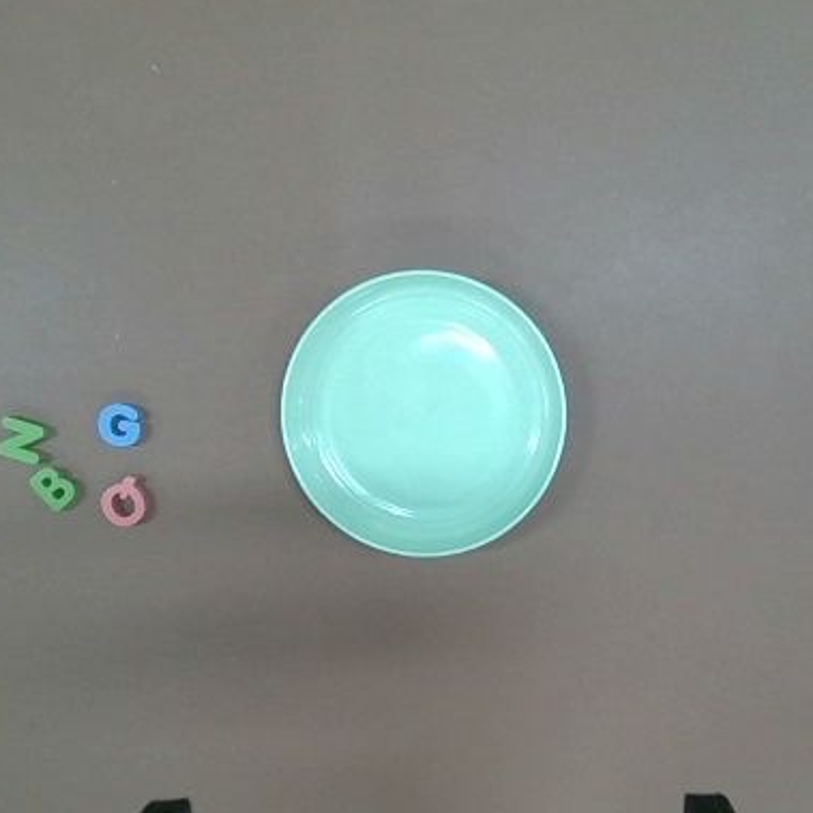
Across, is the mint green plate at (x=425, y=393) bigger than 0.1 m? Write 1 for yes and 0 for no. 1
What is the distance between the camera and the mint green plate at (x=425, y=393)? 0.596 m.
